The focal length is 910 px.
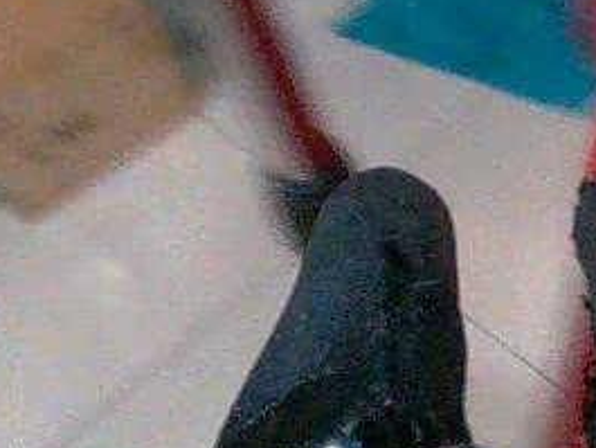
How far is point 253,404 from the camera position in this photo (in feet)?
0.239

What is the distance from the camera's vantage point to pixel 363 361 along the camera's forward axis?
0.068 meters

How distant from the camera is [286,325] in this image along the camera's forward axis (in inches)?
3.21

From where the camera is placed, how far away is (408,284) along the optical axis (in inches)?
2.84

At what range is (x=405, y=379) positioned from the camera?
6.6cm

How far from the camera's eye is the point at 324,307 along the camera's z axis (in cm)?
7.6
